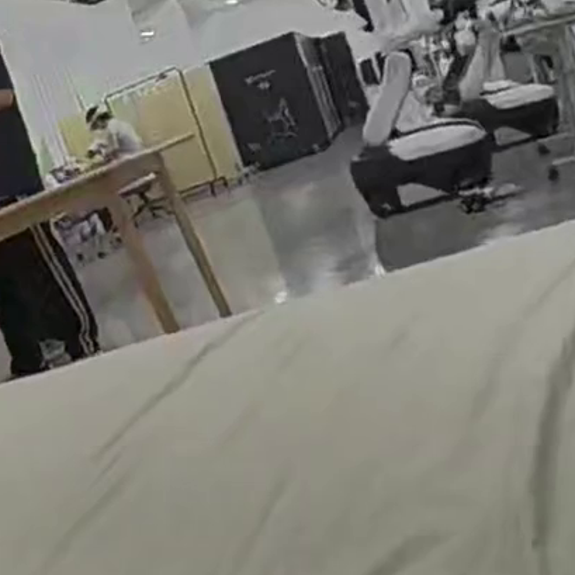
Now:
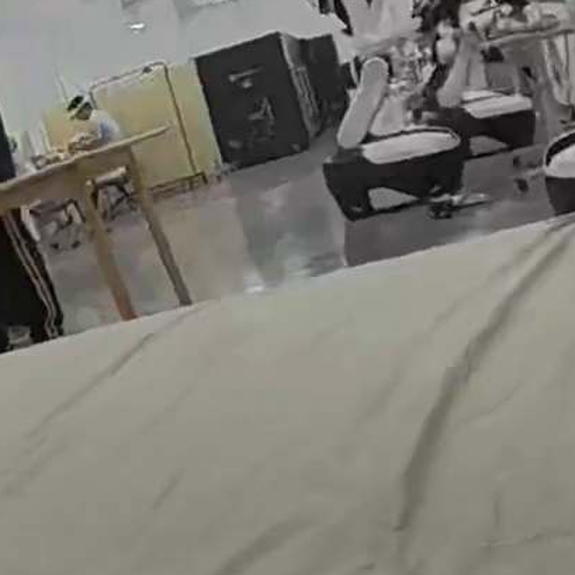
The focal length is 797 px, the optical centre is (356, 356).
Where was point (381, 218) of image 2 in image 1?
[412, 215]
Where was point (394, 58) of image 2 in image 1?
[415, 52]
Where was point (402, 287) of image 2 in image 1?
[473, 284]
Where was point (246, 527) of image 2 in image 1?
[365, 549]
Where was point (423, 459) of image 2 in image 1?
[543, 466]
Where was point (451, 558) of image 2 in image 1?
out of view
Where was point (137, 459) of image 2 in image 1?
[223, 478]
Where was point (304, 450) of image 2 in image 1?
[409, 462]
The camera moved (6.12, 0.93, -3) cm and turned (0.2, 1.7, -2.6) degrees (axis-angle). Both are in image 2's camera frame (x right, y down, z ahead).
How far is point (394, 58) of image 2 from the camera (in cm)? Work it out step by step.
Match in image 1: (415, 52)
Lens distortion: too large to triangulate
Estimated depth ≈ 400.1 cm
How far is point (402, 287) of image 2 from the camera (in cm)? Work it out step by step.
Match in image 1: (473, 284)
Lens distortion: small
With the camera's turn undone = (473, 284) rotated by (-0.2, -1.7, 2.6) degrees = (452, 292)
Shift in x = 452 - 402 = 50 px
Pixels from centre = 452 - 356 = 96 px
Depth = (focal length × move right - pixels from centre × move ahead) / shift = (797 × 6.12 - 96 × (-3)) / 50 = (4877.64 - (-288)) / 50 = 5165.64 / 50 = 103.3 cm
